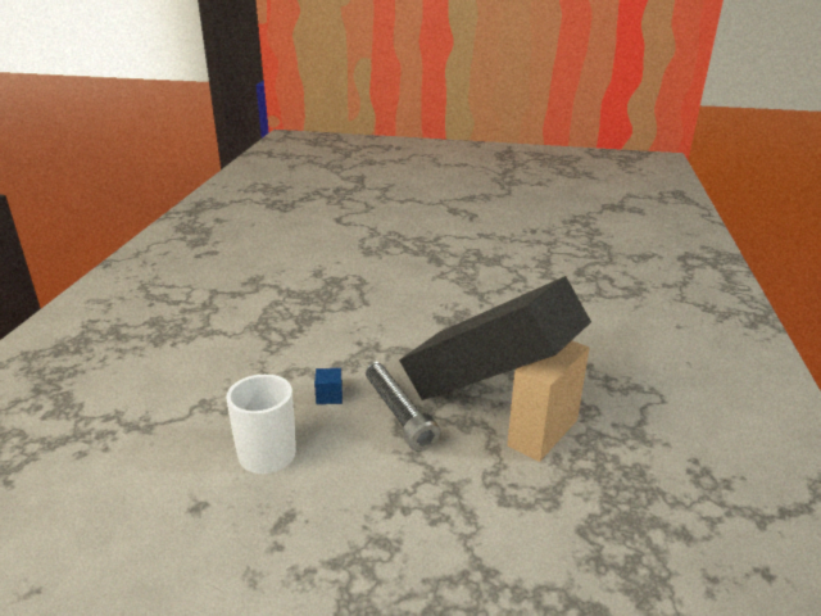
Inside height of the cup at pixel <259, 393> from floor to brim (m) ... 0.062
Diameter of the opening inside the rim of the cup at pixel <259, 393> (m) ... 0.045
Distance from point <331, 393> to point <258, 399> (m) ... 0.078
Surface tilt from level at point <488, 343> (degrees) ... 90
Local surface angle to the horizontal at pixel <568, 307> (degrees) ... 50
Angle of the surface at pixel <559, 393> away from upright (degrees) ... 0
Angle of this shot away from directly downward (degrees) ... 60
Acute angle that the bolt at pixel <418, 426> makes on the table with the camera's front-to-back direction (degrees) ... 27
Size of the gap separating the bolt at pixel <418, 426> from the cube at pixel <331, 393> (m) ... 0.022
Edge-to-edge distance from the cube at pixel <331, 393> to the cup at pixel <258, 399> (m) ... 0.049
